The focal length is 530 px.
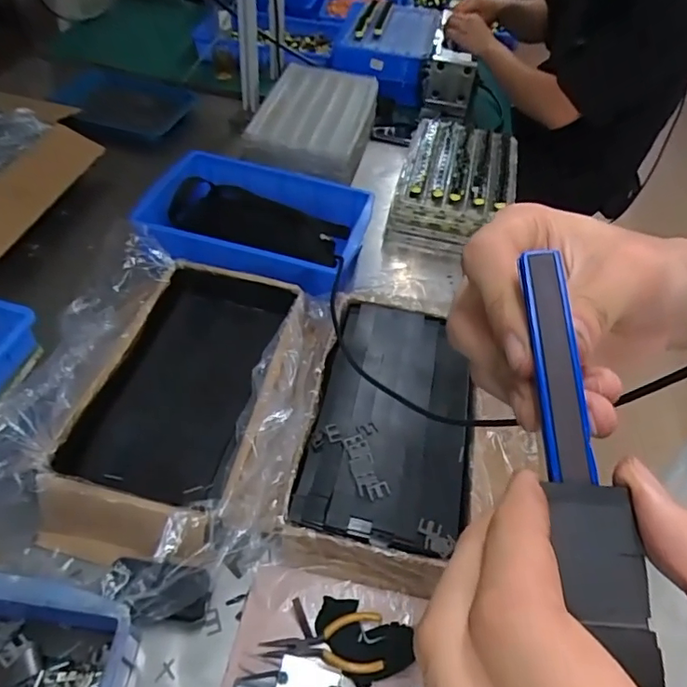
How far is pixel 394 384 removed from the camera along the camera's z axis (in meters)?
0.698

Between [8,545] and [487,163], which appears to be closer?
[8,545]

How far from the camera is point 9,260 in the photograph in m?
0.871

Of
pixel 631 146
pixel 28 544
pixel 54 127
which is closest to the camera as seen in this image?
pixel 28 544

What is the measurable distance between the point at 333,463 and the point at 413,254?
0.532m

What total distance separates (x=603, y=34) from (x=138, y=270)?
112.1cm

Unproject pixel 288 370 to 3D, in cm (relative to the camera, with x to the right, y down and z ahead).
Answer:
(-7.4, 3.7, 70.8)

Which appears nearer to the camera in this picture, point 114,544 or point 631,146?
point 114,544

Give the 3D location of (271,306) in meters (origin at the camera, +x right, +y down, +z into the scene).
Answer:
(-0.114, -0.058, 0.833)

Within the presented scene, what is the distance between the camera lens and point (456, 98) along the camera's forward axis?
1.273 metres

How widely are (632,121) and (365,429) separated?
1.154m

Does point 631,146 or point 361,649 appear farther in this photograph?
point 631,146

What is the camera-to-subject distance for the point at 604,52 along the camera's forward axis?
1192 millimetres

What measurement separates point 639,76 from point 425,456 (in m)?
1.144

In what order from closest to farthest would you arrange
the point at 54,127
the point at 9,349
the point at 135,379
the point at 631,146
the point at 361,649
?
the point at 361,649, the point at 9,349, the point at 135,379, the point at 54,127, the point at 631,146

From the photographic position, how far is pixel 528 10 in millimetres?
1444

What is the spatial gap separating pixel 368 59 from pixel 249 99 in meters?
0.308

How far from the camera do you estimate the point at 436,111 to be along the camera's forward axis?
1.271 metres

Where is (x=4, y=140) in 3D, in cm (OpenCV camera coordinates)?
(-63.9, -38.3, 99.2)

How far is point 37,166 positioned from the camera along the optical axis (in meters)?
1.063

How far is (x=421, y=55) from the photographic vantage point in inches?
51.88

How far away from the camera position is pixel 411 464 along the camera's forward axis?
631 millimetres

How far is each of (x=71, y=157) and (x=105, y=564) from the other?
84.0cm
